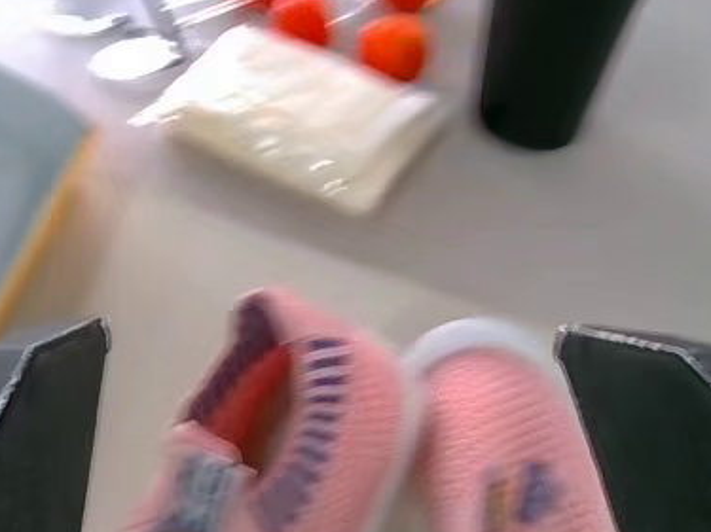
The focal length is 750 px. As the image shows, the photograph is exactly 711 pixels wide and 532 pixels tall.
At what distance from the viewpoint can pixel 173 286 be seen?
308 mm

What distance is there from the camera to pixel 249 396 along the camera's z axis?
0.240 metres

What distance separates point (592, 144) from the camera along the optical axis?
1.222ft

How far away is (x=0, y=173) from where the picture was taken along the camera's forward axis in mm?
342

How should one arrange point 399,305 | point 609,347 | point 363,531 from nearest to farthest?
point 609,347 < point 363,531 < point 399,305

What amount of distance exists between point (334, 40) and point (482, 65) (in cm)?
8.4

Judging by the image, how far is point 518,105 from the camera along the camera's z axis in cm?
36.8

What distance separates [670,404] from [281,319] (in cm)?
17.1

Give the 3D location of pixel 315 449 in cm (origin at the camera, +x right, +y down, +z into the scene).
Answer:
(-1.2, 5.4, 21.8)

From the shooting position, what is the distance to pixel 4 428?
6.3 cm

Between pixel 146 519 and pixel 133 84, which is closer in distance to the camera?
pixel 146 519

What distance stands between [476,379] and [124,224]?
0.169 metres

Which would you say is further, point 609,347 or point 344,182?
point 344,182

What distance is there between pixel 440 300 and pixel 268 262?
74mm

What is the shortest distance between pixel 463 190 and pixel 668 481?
0.908 feet

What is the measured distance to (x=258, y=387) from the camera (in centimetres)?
24.1

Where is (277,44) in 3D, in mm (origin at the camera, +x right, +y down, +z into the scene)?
(-41, -115, 393)

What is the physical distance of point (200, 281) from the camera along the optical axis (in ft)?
1.019

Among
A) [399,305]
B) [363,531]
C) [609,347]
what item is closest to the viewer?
[609,347]

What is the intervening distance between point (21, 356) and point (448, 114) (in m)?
0.331

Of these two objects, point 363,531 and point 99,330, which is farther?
point 363,531

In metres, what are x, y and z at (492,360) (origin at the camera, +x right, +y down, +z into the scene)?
(0.049, 0.035, 0.277)

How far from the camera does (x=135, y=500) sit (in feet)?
0.806
